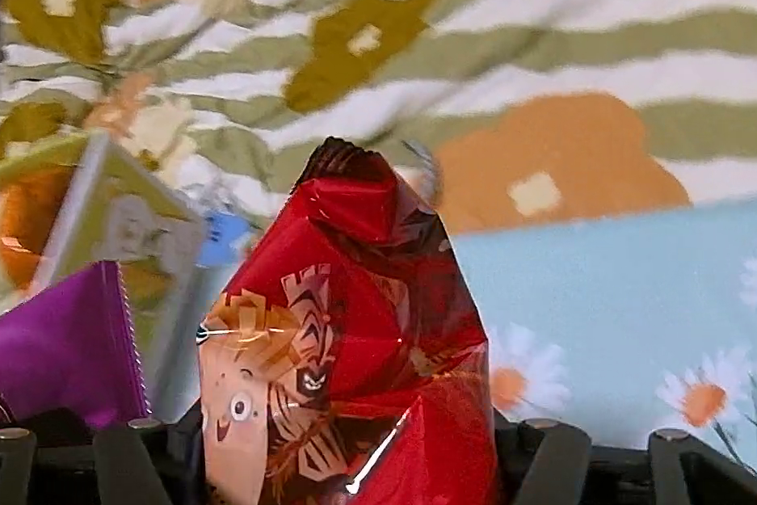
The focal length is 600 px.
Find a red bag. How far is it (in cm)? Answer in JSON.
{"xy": [349, 436], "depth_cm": 9.6}
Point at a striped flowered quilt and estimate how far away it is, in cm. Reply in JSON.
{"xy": [636, 10], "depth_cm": 60.0}
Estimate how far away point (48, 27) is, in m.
1.124
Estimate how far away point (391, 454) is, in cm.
9.4
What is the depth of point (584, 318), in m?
0.286
